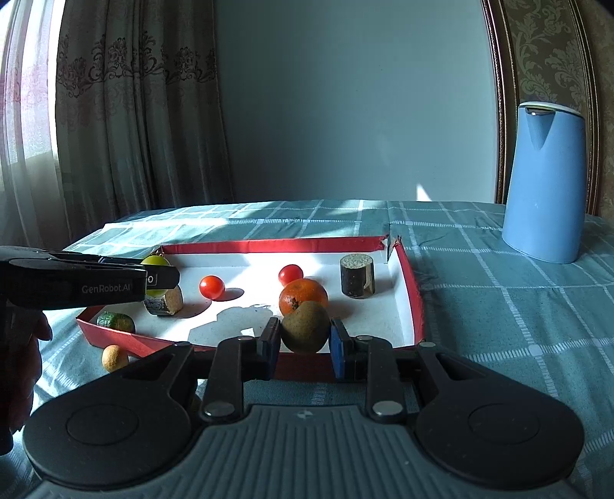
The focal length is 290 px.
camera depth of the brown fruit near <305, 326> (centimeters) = 13.0
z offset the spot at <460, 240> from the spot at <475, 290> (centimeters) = 12.3
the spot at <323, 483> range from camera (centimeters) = 3.7
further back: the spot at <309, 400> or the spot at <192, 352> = spot at <309, 400>
